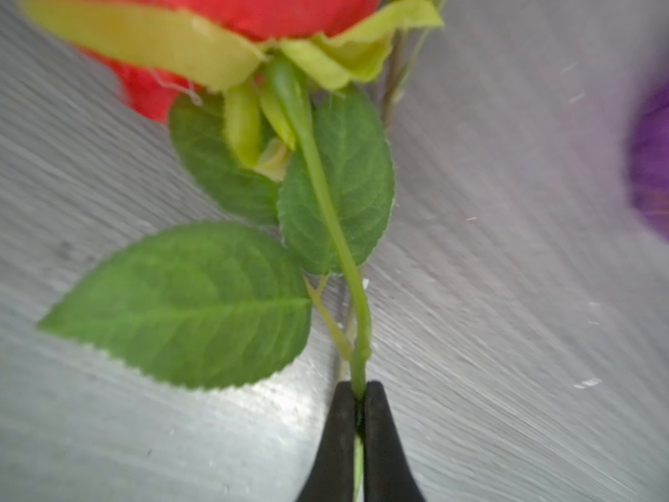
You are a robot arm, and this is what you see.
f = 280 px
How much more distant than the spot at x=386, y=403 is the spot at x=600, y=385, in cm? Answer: 10.4
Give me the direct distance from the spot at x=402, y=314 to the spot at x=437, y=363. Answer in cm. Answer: 3.6
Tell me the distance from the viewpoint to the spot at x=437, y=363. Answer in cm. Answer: 14.4
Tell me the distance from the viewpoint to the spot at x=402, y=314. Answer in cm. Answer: 13.3
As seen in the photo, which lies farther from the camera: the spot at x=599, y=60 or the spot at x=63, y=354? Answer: spot at x=599, y=60
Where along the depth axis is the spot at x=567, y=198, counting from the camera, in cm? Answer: 14.4
